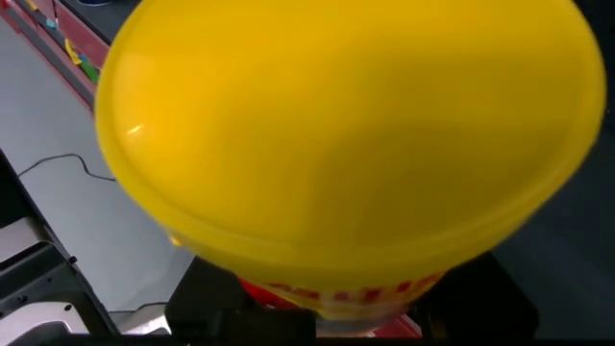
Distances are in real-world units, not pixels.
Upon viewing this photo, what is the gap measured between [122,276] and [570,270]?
130.6 centimetres

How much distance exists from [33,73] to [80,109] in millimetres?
383

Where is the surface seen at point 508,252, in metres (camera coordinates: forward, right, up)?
(0.249, 0.162, -0.063)

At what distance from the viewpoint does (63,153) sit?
4.660 ft

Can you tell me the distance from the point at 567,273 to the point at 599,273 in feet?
0.08

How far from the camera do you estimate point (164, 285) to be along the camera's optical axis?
1.14 meters

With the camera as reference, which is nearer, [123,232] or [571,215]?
[571,215]

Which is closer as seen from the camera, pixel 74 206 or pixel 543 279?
pixel 543 279

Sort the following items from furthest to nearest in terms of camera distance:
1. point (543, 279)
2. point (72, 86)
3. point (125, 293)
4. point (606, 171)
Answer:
point (72, 86) > point (125, 293) > point (606, 171) > point (543, 279)

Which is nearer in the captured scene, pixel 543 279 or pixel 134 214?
pixel 543 279

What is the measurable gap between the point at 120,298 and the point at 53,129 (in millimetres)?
914

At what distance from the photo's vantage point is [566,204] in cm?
27.6

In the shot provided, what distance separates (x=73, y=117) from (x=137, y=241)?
766 mm

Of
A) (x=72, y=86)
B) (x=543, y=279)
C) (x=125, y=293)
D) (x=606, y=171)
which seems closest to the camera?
(x=543, y=279)

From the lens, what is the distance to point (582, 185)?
0.945 feet

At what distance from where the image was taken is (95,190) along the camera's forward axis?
1330mm

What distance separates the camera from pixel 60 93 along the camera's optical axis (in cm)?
156.8

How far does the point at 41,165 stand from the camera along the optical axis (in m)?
1.40

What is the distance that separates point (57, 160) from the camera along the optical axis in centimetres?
141.1

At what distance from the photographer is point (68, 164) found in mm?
1398

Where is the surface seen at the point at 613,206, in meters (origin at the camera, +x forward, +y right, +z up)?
(0.278, 0.273, -0.029)

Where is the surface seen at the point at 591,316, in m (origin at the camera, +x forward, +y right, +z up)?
(0.225, 0.205, -0.102)

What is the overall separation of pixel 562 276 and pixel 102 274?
1359 mm
